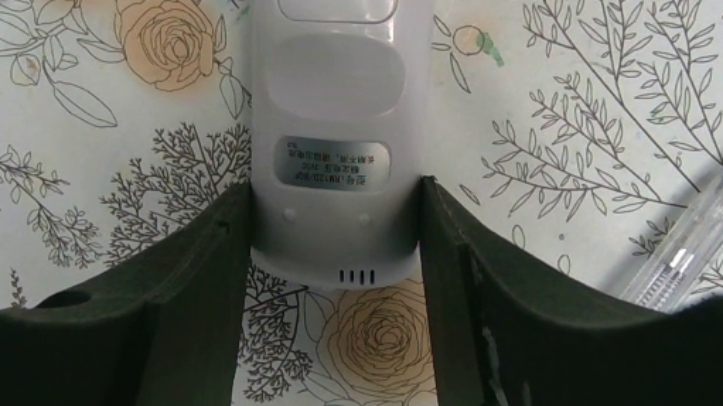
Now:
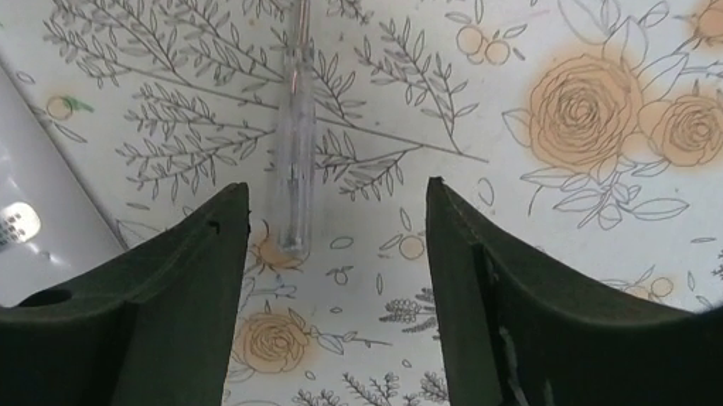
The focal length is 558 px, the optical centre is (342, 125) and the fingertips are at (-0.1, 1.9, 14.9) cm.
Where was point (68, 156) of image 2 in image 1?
[438, 96]
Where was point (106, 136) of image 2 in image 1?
[495, 101]
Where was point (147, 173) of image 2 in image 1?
[507, 166]
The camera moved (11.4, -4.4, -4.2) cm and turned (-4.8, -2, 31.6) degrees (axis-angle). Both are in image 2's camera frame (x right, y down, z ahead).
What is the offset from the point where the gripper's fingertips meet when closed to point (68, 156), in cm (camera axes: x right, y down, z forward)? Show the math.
Same point in image 1: (438, 96)
Lens distortion: small
With the camera's turn undone = (438, 96) rotated by (4.8, 2, -31.6) degrees = (416, -1)
Parallax in x = 416 − 68 = 348 px
Pixels from centre = 416 − 342 = 74 px
Depth = (focal length × move right − pixels from centre × move ahead) / parallax = (558 × 11.4 − 74 × (-4.2)) / 348 = (6361.2 − (-310.8)) / 348 = 6672 / 348 = 19.2 cm
Right of the camera = (x − centre x) × depth / focal length = (68 − 342) × 19.2 / 558 = -9.4 cm
Down from the camera = (y − centre y) × depth / focal length = (156 − 125) × 19.2 / 558 = 1.1 cm
From the fingertips = (right, down, depth) − fingertips = (-9.4, 1.1, 19.2) − (-0.1, 1.9, 14.9) = (-9.3, -0.8, 4.3) cm
If I closed now, would that point be between the fingertips? no
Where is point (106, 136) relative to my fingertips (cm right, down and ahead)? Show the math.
Same point in image 1: (495, 101)
Lens distortion: small
With the camera's turn undone = (495, 101) rotated by (4.8, 2, -31.6) degrees = (468, -28)
Parallax in x = 468 − 106 = 362 px
Pixels from centre = 468 − 342 = 126 px
Depth = (focal length × move right − pixels from centre × move ahead) / parallax = (558 × 11.4 − 126 × (-4.2)) / 362 = (6361.2 − (-529.2)) / 362 = 6890.4 / 362 = 19.0 cm
Right of the camera = (x − centre x) × depth / focal length = (106 − 342) × 19.0 / 558 = -8.0 cm
Down from the camera = (y − centre y) × depth / focal length = (136 − 125) × 19.0 / 558 = 0.4 cm
From the fingertips = (right, down, depth) − fingertips = (-8.0, 0.4, 19.0) − (-0.1, 1.9, 14.9) = (-7.9, -1.5, 4.1) cm
If I closed now, would that point be between the fingertips? no
